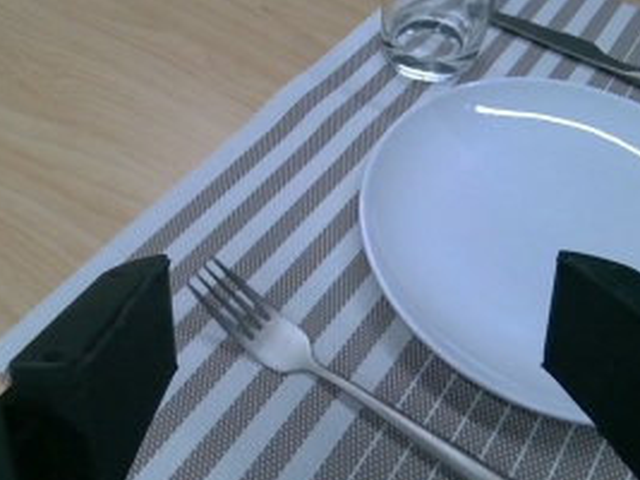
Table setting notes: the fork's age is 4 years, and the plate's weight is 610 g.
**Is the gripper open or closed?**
The gripper is open.

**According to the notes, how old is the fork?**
4 years

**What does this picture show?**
A gripper's dark fingers are over a table setting with a white plate, a fork, a clear glass and a knife-like utensil on a striped placemat.

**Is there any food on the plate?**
No, the plate is empty.

**Which is nearer to us in this shot, the grey-and-white striped woven placemat at (288, 200) or the slim silver metal fork at (348, 385)? Answer in a sentence.**
The slim silver metal fork is nearer.

